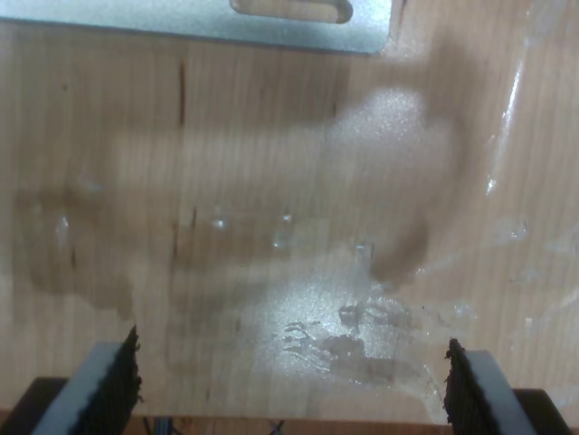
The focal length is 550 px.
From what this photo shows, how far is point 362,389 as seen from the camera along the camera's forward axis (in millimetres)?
178

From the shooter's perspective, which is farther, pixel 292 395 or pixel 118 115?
pixel 292 395

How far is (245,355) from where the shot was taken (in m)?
0.171

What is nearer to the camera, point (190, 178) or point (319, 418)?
point (190, 178)

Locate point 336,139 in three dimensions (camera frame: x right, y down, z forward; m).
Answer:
(0.011, -0.022, 0.158)

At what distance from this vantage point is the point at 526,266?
0.575 feet

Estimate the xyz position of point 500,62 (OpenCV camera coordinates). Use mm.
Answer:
(58, -44, 159)

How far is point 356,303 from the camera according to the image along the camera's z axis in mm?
171

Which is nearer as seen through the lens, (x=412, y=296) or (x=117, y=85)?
(x=117, y=85)

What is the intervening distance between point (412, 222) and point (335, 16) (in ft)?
0.208

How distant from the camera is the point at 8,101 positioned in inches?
5.76

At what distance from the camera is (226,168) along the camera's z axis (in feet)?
0.513

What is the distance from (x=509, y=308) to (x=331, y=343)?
2.31 inches

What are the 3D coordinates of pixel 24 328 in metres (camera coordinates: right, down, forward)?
(-0.079, 0.033, 0.161)

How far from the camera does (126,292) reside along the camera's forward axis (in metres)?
0.162

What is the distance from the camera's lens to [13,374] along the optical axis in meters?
0.164

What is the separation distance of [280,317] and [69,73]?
0.298 ft

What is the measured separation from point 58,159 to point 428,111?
0.104m

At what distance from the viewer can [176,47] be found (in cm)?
14.7

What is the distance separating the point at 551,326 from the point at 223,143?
0.398 feet

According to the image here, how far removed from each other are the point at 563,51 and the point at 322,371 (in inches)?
4.70
